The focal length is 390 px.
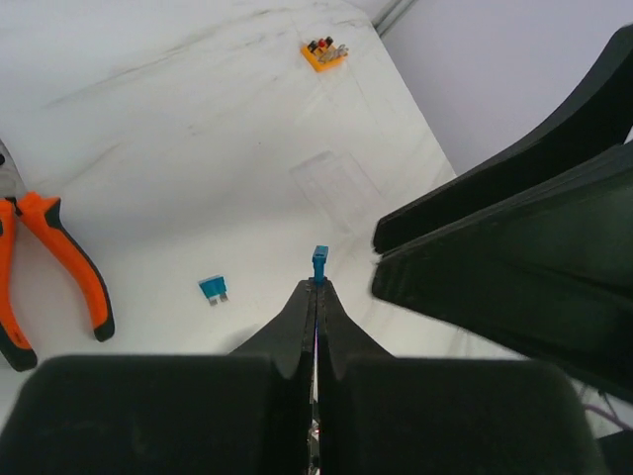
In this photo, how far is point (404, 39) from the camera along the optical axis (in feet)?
2.624

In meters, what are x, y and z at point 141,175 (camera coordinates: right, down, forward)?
(-0.135, -0.049, 0.298)

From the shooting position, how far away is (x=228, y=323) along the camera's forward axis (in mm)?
290

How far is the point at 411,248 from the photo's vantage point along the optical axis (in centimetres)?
11.3

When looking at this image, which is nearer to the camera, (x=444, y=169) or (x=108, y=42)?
(x=108, y=42)

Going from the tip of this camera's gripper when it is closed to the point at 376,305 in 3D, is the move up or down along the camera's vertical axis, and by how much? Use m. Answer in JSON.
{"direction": "down", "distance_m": 0.050}

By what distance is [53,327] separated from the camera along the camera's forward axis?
0.220 metres

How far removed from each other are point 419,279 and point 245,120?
1.089 feet

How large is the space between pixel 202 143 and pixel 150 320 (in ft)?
0.553

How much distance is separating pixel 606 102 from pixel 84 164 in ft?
0.985

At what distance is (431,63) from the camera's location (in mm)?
768

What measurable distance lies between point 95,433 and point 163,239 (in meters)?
0.274

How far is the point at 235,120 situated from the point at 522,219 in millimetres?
338

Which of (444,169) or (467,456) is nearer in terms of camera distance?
(467,456)

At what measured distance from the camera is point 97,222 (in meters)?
0.262

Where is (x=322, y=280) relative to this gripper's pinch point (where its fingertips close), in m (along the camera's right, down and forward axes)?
(0.009, -0.002, -0.004)

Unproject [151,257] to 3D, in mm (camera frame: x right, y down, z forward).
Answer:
(-117, 13, 274)

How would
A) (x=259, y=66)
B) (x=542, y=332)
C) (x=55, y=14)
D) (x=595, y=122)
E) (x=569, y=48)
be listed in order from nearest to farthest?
(x=542, y=332)
(x=595, y=122)
(x=55, y=14)
(x=259, y=66)
(x=569, y=48)

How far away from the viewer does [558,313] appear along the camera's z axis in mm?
107

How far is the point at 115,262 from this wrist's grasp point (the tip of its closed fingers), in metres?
0.168

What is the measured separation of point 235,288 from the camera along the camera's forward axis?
30.7cm

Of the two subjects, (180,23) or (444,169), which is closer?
(180,23)

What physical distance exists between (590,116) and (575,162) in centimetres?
1.6

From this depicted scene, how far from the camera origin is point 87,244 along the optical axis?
25.1 cm

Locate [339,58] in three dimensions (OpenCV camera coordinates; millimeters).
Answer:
(35, -273, 583)

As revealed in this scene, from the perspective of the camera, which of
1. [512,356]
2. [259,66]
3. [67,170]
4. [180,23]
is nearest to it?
[67,170]

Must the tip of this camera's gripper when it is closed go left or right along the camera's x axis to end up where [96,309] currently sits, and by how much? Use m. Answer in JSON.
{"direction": "left", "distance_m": 0.123}
